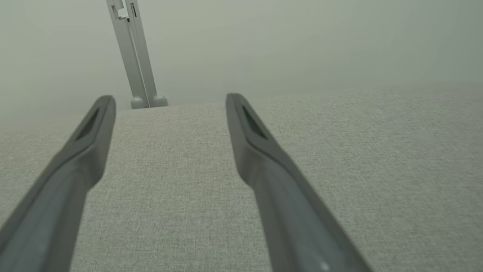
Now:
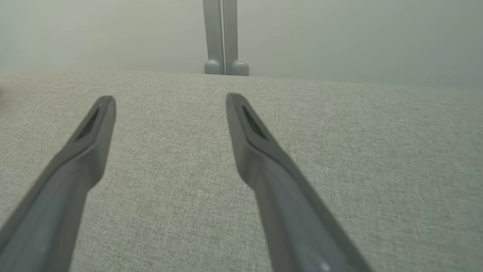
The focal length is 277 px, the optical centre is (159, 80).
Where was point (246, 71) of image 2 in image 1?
[165, 103]
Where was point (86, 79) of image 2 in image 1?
[23, 128]
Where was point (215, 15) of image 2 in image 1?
[132, 60]
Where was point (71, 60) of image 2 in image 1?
[6, 115]
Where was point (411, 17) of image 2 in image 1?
[269, 47]
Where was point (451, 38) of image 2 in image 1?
[298, 58]
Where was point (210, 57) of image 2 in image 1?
[134, 95]
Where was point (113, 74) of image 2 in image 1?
[46, 121]
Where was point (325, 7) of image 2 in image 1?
[211, 46]
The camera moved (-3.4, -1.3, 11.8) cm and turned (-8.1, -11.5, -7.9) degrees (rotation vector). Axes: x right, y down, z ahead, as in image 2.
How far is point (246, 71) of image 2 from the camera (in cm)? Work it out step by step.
In image 1: (165, 103)
Lens distortion: small
Corrected for the turn = (165, 103) rotated by (8.1, 11.5, 7.9) degrees = (221, 68)
Shift in x = 221 − 246 = -25 px
Pixels from centre = 221 − 159 = 62 px
Depth = (focal length × move right − pixels from centre × move ahead) ÷ shift = (277 × (-3.4) − 62 × 11.8) ÷ (-25) = (-941.8 − 731.6) ÷ (-25) = -1673.4 ÷ (-25) = 66.9 cm
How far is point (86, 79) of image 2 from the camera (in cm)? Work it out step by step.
In image 1: (23, 128)
Lens distortion: small
Corrected for the turn = (23, 128) rotated by (8.1, 11.5, 7.9) degrees = (85, 72)
Shift in y = 72 − 79 = -7 px, too small to triangulate
Estimated depth ≈ 42.2 cm
